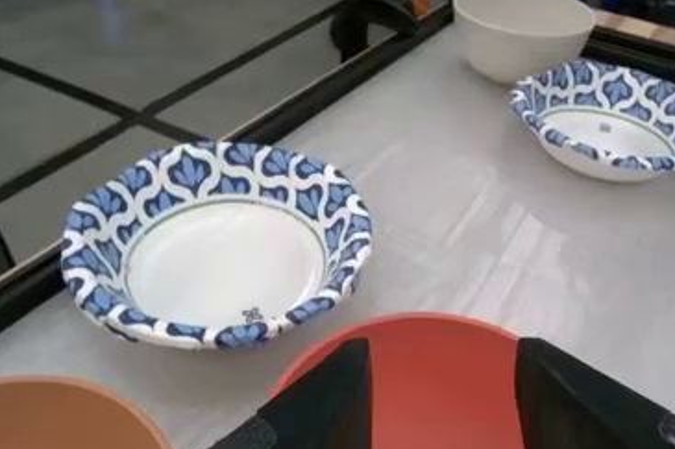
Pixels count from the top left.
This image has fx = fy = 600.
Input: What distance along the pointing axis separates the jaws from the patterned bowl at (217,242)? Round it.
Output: 0.29 metres
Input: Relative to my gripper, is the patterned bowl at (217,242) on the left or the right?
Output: left
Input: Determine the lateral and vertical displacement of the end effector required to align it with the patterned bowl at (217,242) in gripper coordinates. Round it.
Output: left by 0.13 metres / down by 0.07 metres
